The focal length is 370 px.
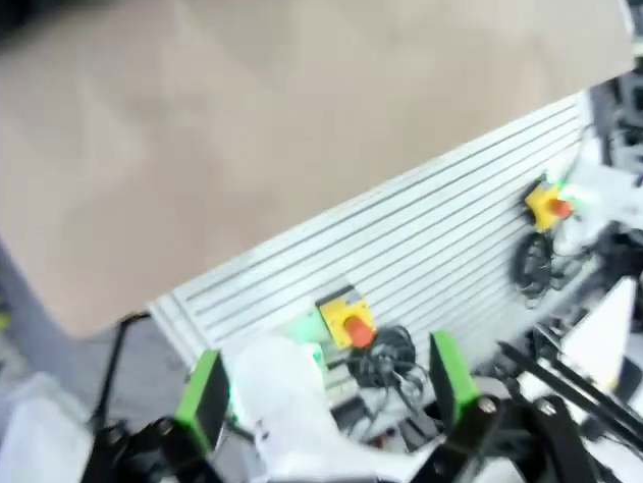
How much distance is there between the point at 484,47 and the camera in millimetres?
433

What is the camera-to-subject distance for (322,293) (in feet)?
2.07

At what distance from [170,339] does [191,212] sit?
29.2cm

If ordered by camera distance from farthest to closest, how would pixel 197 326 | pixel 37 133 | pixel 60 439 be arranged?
pixel 60 439, pixel 197 326, pixel 37 133

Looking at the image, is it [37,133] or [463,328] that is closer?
[37,133]

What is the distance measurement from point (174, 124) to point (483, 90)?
40.1cm

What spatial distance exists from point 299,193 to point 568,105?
28.34 inches

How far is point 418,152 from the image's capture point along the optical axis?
0.45 meters

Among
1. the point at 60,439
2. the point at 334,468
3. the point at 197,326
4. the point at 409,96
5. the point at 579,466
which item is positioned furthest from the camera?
the point at 60,439

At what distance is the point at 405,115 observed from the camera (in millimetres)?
428

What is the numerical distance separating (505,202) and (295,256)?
0.46m

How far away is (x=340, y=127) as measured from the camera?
1.335 ft

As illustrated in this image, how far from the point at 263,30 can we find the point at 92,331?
1.302 ft

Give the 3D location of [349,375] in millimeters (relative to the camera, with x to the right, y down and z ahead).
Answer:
(51, 248, 655)

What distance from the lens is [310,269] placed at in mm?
608

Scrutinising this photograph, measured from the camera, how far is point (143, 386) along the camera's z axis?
1.38m

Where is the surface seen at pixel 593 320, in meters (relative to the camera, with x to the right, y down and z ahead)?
(0.767, 0.220, 0.828)

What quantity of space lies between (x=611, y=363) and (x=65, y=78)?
1.70 m

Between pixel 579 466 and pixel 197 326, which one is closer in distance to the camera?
pixel 579 466

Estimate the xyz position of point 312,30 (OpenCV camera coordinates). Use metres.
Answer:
(-0.010, -0.231, 0.359)

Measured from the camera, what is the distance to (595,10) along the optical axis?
0.48 metres

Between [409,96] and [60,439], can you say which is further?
[60,439]

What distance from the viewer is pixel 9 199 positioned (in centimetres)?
29.9
